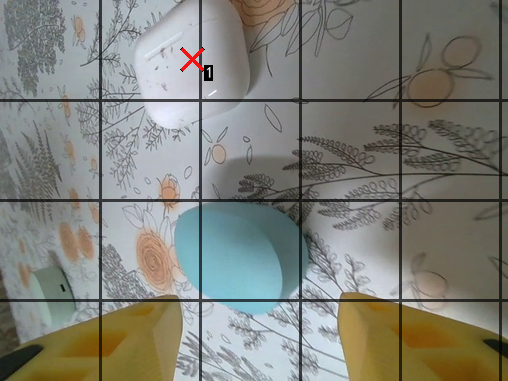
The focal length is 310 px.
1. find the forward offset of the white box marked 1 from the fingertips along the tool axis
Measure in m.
Moving straight along its axis, the tool tip reaches the level of the white box marked 1 after 0.058 meters.
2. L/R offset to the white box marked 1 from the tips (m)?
To line the gripper up with the white box marked 1, it needs to move 0.025 meters to the left.
